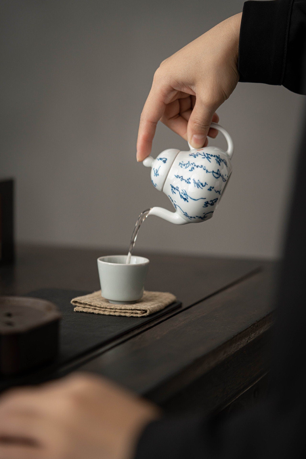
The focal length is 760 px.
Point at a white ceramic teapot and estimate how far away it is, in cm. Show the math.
Position in the image: (192, 180)
Edge pixels: (159, 216), (229, 136)
Span in the image = sqrt((229 - 159)**2 + (216 - 136)**2) = 106 px
Real span ~ 9.4 cm
Distance = focal length * real span / span in the image = 760 * 9.4 / 106 = 67.4 cm
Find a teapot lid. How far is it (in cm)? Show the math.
Position in the image: (161, 166)
Edge pixels: (153, 184), (169, 148)
Span in the image = sqrt((169 - 153)**2 + (184 - 148)**2) = 39 px
Real span ~ 3.6 cm
Distance = focal length * real span / span in the image = 760 * 3.6 / 39 = 70.2 cm
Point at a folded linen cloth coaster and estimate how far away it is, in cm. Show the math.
Position in the image: (123, 309)
Edge pixels: (73, 305), (175, 299)
Span in the image = sqrt((175 - 73)**2 + (305 - 299)**2) = 102 px
Real span ~ 9.1 cm
Distance = focal length * real span / span in the image = 760 * 9.1 / 102 = 67.8 cm
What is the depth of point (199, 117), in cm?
72.6
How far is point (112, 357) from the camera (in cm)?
57.2
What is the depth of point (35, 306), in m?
0.567
